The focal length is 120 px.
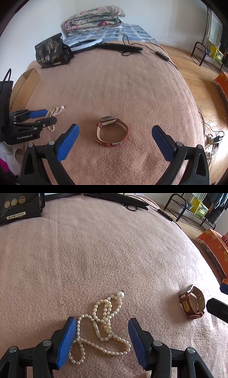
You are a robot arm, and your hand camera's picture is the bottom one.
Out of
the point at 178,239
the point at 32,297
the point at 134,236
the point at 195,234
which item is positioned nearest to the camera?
the point at 32,297

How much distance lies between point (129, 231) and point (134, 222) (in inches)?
2.13

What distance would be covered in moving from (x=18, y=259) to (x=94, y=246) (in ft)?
0.388

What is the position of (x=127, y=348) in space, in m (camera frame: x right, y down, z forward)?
(0.016, 0.068, 0.117)

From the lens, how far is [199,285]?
219mm

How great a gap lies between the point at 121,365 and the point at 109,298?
0.078 m

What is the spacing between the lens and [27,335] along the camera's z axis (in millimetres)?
92

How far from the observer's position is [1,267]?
11.5cm

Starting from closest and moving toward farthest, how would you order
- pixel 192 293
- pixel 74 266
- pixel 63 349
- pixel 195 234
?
pixel 63 349 < pixel 74 266 < pixel 192 293 < pixel 195 234

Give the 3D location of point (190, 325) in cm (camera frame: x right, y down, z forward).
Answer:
(12.8, 6.3, 16.0)

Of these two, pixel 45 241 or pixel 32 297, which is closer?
pixel 32 297

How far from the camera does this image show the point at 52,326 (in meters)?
0.106

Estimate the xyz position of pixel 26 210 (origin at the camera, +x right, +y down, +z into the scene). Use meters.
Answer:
(-0.173, -0.159, 0.162)

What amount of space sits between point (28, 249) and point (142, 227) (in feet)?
0.793

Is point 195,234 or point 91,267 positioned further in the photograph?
point 195,234

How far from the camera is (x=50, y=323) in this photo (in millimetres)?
107

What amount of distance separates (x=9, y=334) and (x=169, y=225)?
1.498 ft

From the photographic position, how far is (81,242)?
6.88 inches

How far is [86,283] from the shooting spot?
14.2cm

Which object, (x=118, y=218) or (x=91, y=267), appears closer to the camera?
(x=91, y=267)

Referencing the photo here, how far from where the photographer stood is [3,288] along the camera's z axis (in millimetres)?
104

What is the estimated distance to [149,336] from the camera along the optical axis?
0.086 metres

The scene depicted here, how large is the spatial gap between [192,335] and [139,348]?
137mm
